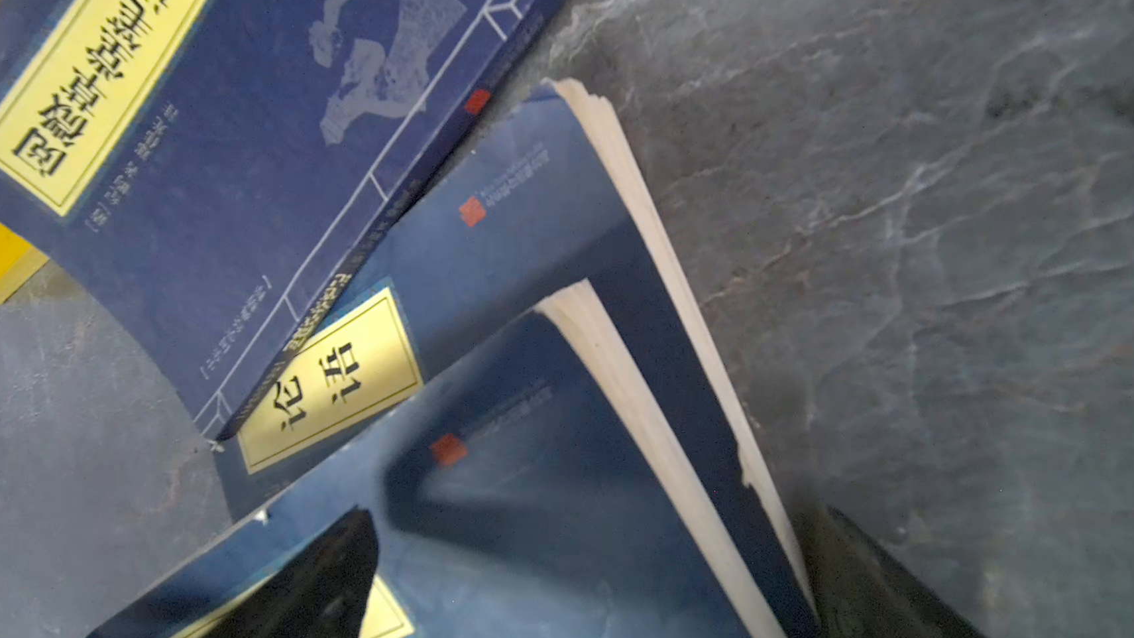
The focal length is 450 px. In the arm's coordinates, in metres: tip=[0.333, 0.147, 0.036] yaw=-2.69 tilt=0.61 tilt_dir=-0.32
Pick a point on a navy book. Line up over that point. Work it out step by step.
Navy book: pixel (538, 216)
Going straight down, the gripper lands at: (621, 485)
Error right in the picture ≈ -0.014 m
Error up in the picture ≈ 0.063 m
Picture right, in the arm's axes = (cos(yaw), sin(yaw)) = (cos(-2.69), sin(-2.69)) = (-0.900, -0.436)
Picture up, in the arm's axes = (-sin(yaw), cos(yaw)) = (0.436, -0.900)
Move = error right * picture right + error up * picture up = -0.014 * (-0.900, -0.436) + 0.063 * (0.436, -0.900) = (0.040, -0.051) m
Goal = tip + move = (0.333, 0.147) + (0.040, -0.051) = (0.373, 0.096) m
Length of the move = sqrt(0.040^2 + (-0.051)^2) = 0.065 m
Lined up before moving (within 0.02 m)? 0.065 >= 0.02, so no
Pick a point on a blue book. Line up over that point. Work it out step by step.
Blue book: pixel (225, 75)
Going straight down, the gripper lands at: (621, 485)
Error right in the picture ≈ -0.113 m
Error up in the picture ≈ 0.105 m
Picture right, in the arm's axes = (cos(yaw), sin(yaw)) = (cos(-2.69), sin(-2.69)) = (-0.900, -0.436)
Picture up, in the arm's axes = (-sin(yaw), cos(yaw)) = (0.436, -0.900)
Move = error right * picture right + error up * picture up = -0.113 * (-0.900, -0.436) + 0.105 * (0.436, -0.900) = (0.147, -0.045) m
Goal = tip + move = (0.333, 0.147) + (0.147, -0.045) = (0.480, 0.102) m
Length of the move = sqrt(0.147^2 + (-0.045)^2) = 0.154 m
Lined up before moving (within 0.02 m)? 0.154 >= 0.02, so no
